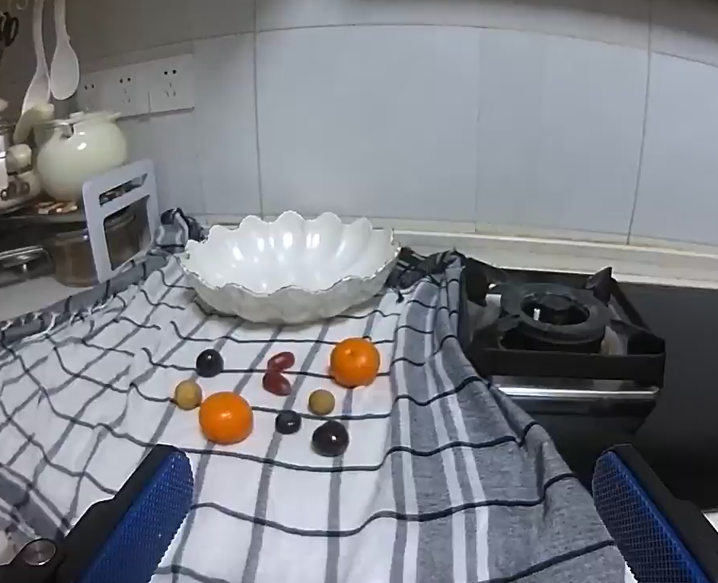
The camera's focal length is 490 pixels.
Does the point at (145, 69) fall at a range of less than 0.4 m from the camera? Answer yes or no.
Answer: no
Does the point at (290, 541) fall at a range of less than 0.2 m from the camera? Answer yes or no.
Answer: no
Does the point at (182, 404) fall at a range of less than 1 m from the camera? Answer yes or no.
Answer: yes
Does the point at (678, 67) fall at a range of less than 1 m from the camera? Answer yes or no.
Answer: yes
